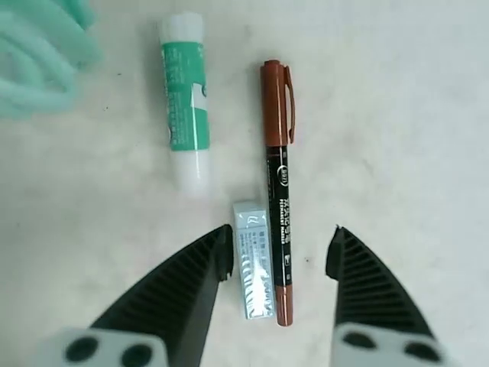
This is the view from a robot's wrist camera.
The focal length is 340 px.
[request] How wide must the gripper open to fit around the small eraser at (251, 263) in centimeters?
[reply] 1.6 cm
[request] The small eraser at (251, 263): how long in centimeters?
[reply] 6.1 cm
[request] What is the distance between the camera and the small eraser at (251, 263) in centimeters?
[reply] 17.7 cm
